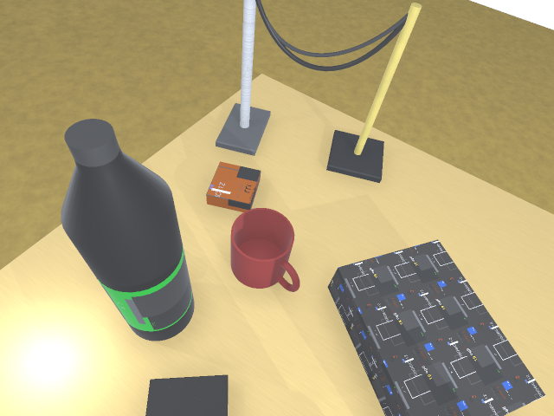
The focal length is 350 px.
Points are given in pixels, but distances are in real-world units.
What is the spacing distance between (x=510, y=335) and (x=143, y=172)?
54.5 cm

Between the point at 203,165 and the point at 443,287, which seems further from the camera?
the point at 203,165

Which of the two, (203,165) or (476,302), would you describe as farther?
(203,165)

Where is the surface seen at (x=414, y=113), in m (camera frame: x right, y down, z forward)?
(0.927, -0.635, 2.385)

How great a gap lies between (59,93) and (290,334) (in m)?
2.282

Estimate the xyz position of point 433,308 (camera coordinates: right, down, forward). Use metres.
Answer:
(0.201, 0.128, 0.453)

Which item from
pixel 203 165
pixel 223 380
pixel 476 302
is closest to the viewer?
pixel 223 380

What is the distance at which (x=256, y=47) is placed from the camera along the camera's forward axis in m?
2.673

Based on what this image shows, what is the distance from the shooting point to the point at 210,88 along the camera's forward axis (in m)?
2.308

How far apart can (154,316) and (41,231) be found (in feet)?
4.881

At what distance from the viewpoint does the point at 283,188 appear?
63.1cm

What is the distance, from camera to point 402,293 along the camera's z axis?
0.461 meters

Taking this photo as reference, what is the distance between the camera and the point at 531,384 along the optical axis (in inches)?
16.12

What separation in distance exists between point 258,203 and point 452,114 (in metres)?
2.291

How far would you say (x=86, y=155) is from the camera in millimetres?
228

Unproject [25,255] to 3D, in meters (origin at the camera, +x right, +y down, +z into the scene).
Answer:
(-0.359, 0.067, 0.505)

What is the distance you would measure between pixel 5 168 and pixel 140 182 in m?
1.940

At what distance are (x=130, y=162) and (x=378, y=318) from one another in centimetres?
33.9

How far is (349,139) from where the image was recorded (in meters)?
0.707

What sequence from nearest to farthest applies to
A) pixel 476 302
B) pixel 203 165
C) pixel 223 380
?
pixel 223 380, pixel 476 302, pixel 203 165

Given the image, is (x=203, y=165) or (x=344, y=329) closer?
(x=344, y=329)

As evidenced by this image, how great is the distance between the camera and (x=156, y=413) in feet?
1.263

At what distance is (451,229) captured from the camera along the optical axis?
617 millimetres
